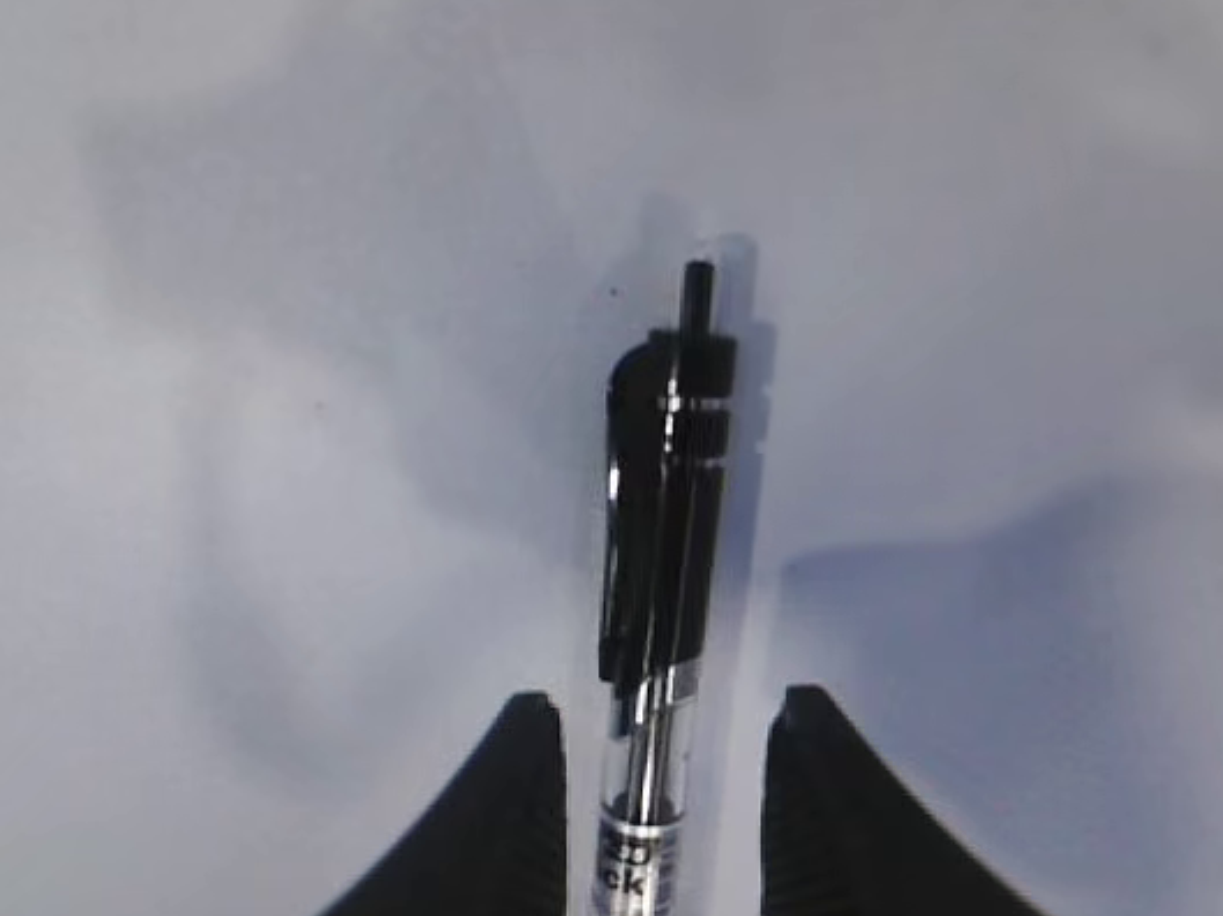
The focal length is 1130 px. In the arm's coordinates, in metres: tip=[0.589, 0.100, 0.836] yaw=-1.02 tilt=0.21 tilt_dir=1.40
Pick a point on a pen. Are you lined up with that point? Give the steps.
Pen: at (662, 667)
Spot straight below the gripper: (680, 629)
Gap right in the picture ≈ -0.003 m
Gap up in the picture ≈ -0.005 m
Picture right, in the arm's axes = (cos(yaw), sin(yaw)) = (cos(-1.02), sin(-1.02)) = (0.523, -0.852)
Picture up, in the arm's axes = (-sin(yaw), cos(yaw)) = (0.852, 0.523)
Move = gap right × picture right + gap up × picture up = -0.003 × (0.523, -0.852) + (-0.005) × (0.852, 0.523) = (-0.006, 0.000) m
Goal = tip + move = (0.589, 0.100) + (-0.006, 0.000) = (0.583, 0.100) m
Distance to move = √((-0.006)² + 0.000²) = 0.006 m
Lined up (within 0.02 m)? 0.006 < 0.02, so yes
